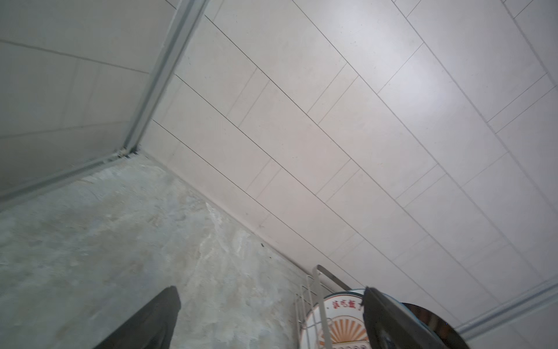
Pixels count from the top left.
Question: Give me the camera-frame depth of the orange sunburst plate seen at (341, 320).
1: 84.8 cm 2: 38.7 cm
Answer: 2

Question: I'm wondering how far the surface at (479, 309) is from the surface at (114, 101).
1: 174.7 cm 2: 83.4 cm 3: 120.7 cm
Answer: 3

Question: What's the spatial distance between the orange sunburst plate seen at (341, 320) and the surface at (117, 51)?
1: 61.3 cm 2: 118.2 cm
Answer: 1

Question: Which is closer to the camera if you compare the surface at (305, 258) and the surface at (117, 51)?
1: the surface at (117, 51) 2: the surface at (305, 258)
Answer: 1

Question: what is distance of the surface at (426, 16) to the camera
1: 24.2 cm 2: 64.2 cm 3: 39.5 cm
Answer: 3

